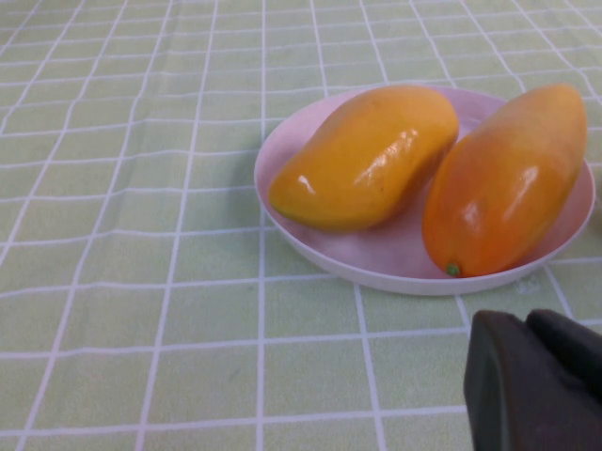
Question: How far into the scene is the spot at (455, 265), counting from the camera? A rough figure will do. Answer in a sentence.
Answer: I'd say 252 mm.

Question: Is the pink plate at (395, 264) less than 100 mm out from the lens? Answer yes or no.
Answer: no

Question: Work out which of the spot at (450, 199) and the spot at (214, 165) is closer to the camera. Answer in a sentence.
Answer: The spot at (450, 199) is nearer the lens.

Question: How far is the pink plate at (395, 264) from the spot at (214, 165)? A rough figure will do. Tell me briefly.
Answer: ~139 mm

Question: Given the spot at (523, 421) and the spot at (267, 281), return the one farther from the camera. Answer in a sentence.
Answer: The more distant is the spot at (267, 281).

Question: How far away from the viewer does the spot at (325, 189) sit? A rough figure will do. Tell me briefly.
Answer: Looks like 271 mm.

